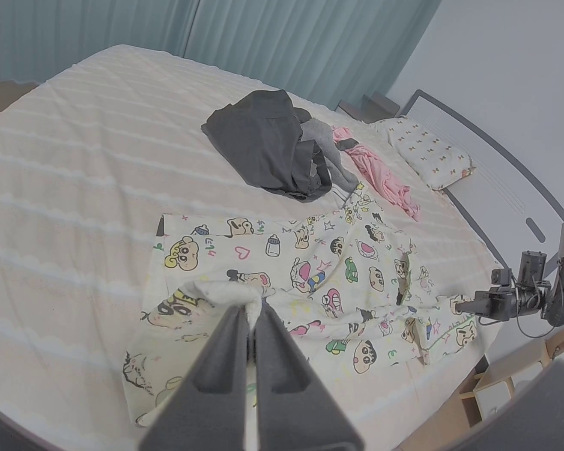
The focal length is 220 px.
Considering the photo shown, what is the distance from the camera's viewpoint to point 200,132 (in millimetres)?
473

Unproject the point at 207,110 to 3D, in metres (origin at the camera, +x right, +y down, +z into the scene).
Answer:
(-0.212, -0.331, 0.562)

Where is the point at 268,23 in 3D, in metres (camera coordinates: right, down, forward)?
(-0.041, -1.257, 1.050)

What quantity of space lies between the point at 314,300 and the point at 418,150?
1.34m

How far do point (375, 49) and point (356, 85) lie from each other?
13.83 inches

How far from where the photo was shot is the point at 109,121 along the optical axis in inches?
13.72

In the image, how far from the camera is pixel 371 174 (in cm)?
72.6

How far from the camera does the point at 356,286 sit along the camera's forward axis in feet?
1.24

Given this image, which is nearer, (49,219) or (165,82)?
(49,219)

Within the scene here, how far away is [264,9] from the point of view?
3.197 ft

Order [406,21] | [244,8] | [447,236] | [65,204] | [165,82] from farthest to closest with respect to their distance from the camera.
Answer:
[406,21], [244,8], [447,236], [165,82], [65,204]

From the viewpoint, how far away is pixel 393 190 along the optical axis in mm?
697

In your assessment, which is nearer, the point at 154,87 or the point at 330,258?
the point at 330,258

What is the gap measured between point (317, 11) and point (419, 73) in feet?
3.28

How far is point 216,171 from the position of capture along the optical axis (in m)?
0.41

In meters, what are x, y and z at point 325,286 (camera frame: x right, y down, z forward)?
(0.063, 0.088, 0.321)

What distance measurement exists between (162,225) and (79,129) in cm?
29.0

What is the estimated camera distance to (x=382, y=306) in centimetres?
35.2

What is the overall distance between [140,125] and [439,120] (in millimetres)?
1794

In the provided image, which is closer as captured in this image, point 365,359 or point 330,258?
point 365,359

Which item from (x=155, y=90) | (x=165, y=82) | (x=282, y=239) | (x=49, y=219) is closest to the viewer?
(x=49, y=219)

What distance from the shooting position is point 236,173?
43.3cm

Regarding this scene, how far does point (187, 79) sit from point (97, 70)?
12.92 inches
